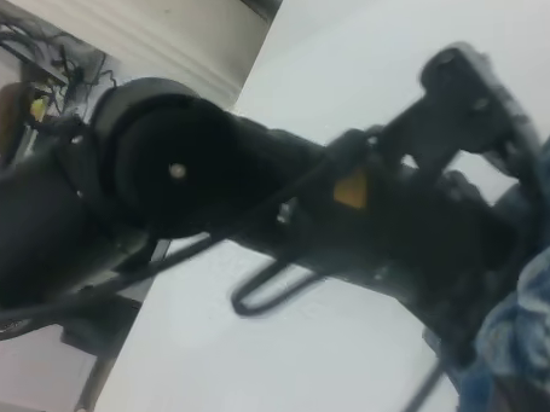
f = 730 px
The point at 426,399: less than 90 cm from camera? Yes.
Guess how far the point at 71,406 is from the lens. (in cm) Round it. Its depth is about 290 cm.
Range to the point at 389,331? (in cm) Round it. 52 cm or so.
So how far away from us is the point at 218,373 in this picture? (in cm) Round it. Maybe 69 cm.
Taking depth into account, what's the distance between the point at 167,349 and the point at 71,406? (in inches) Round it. roughly 90 in
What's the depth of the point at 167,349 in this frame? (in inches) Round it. Depth: 32 in.
